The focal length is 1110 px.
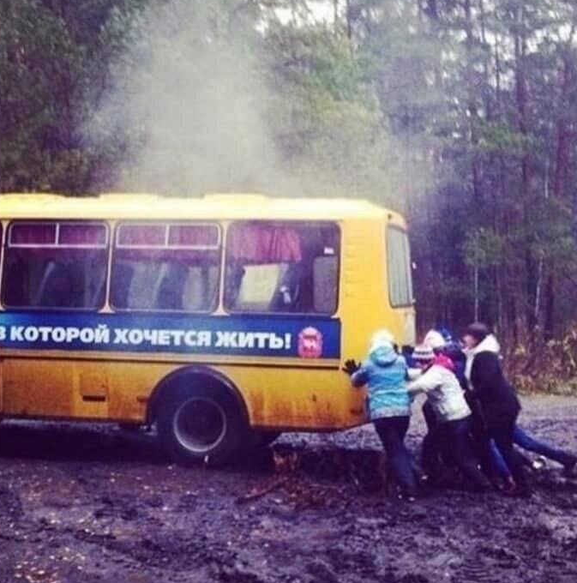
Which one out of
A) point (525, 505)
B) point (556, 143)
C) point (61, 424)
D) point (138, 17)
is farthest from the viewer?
point (556, 143)

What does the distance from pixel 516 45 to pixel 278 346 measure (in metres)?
25.3

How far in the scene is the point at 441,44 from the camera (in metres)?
34.1

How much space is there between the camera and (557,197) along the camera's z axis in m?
32.7

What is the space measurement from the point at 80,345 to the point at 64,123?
8.07 meters

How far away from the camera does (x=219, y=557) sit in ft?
25.8

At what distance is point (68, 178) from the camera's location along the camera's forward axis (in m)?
18.2

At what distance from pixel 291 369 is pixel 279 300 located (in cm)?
72

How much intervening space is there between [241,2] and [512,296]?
43.8 ft

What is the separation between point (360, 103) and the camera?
28.0m

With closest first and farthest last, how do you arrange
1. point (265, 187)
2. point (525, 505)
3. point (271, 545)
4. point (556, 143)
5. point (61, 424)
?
point (271, 545)
point (525, 505)
point (61, 424)
point (265, 187)
point (556, 143)

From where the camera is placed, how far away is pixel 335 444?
1351 centimetres

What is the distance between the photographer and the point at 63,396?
11565 mm

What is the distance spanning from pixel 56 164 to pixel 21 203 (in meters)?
5.99

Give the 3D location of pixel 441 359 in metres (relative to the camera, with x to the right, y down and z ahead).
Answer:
(1.44, 0.64, 10.42)

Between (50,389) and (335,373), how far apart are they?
3049 millimetres

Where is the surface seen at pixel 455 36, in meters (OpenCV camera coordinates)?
(5.27, -8.05, 34.77)

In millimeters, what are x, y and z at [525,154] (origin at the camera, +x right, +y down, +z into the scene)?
(6901, -3975, 32150)

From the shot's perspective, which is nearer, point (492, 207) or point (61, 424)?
point (61, 424)

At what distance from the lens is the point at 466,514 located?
934 cm

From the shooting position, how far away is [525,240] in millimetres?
32118

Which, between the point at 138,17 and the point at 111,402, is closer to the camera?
the point at 111,402

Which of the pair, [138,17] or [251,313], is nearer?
[251,313]
